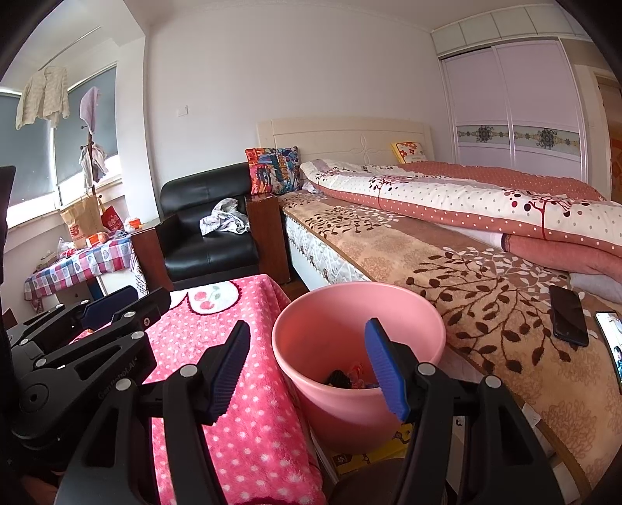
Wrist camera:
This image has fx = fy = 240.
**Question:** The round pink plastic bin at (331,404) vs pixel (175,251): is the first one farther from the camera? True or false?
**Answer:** false

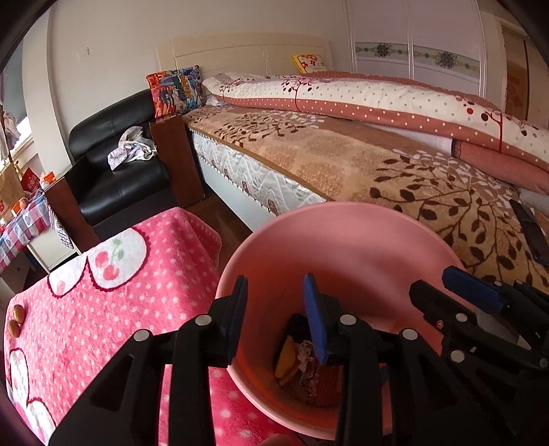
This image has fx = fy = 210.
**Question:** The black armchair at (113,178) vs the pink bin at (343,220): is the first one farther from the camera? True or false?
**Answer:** true

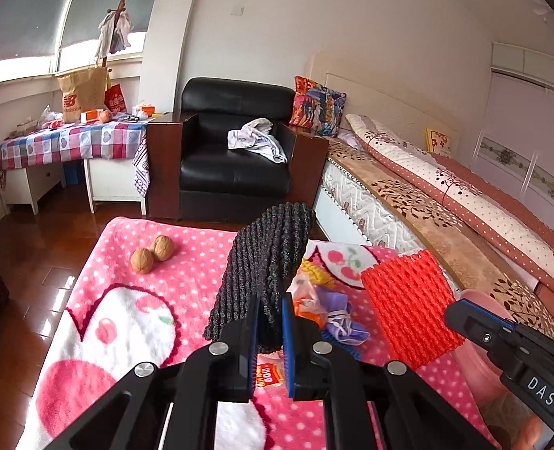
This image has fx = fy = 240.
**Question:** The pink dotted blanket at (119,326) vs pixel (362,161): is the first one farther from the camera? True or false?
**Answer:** false

